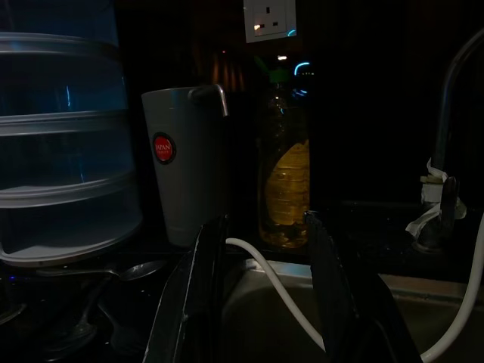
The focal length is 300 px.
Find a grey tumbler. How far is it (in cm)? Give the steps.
Pixel: (185, 122)
Edges: (155, 171), (226, 159)
Apparent size = sqrt((226 - 155)^2 + (171 - 159)^2) = 72 px
Real size ≈ 10.5 cm
Distance from the camera = focal length * real size / apparent size = 300 * 10.5 / 72 = 43.8 cm
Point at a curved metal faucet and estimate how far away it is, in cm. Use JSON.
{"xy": [446, 113], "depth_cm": 36.0}
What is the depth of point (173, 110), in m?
0.41
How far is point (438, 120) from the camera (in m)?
0.37
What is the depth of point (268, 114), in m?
0.43
